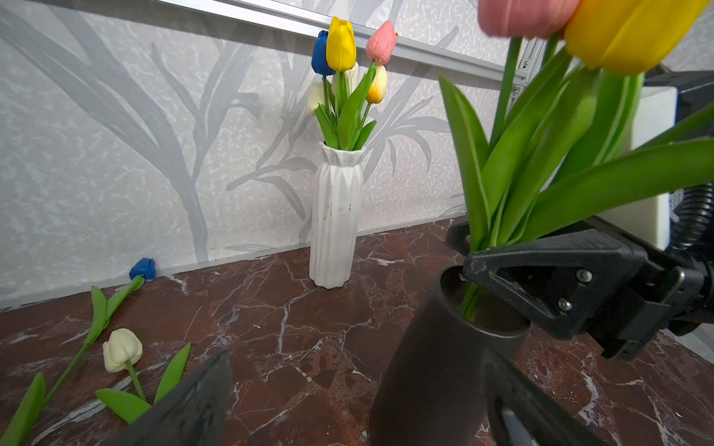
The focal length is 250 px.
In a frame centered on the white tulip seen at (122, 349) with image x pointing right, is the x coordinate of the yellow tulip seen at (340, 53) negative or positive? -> positive
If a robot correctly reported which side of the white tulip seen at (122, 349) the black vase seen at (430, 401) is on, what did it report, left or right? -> right
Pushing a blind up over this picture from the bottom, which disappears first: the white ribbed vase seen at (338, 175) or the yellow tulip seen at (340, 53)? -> the white ribbed vase
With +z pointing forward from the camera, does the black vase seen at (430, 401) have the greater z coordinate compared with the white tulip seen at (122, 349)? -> no
